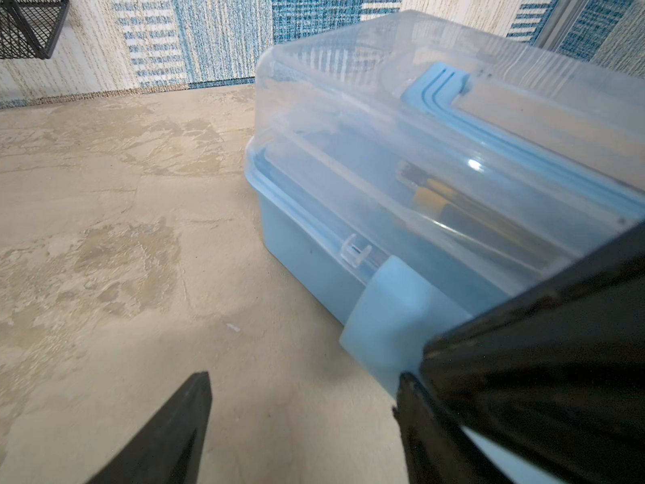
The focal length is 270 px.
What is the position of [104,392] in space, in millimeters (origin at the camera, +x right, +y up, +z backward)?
(-121, -78, -143)

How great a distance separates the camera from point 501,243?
0.092 metres

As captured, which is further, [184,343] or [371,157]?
[184,343]

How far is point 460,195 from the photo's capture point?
94 millimetres

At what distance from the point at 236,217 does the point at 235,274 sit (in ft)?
0.177

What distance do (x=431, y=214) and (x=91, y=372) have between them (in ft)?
0.642

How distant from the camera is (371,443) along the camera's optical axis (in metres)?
0.147

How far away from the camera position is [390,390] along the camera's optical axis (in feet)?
0.368

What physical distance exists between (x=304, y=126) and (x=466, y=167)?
0.223ft

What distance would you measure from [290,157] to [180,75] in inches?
13.99

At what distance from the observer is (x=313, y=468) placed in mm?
138

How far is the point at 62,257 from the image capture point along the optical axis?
186 millimetres

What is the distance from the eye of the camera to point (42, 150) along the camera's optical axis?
251 mm

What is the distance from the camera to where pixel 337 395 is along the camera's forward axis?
0.519ft

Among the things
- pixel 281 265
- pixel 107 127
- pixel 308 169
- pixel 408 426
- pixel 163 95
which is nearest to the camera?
pixel 408 426

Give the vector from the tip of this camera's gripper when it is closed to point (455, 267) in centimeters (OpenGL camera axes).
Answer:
(5.5, 4.0, -0.7)

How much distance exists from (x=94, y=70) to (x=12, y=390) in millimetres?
368

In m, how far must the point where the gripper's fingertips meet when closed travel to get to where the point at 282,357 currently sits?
0.075

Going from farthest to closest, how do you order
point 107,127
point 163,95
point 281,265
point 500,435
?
point 163,95 → point 107,127 → point 281,265 → point 500,435

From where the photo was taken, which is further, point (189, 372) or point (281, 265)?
point (281, 265)

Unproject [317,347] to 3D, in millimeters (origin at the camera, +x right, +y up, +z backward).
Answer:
(-4, -62, -173)

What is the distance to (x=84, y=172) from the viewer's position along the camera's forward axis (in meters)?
0.239

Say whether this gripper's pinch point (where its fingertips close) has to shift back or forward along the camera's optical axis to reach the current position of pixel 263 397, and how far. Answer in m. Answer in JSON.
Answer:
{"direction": "forward", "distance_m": 0.058}

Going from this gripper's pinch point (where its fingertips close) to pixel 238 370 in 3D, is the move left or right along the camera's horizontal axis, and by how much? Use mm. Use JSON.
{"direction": "left", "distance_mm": 43}

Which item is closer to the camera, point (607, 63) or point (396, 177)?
point (396, 177)

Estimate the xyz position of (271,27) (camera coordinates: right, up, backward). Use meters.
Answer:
(-0.075, 0.291, -0.380)
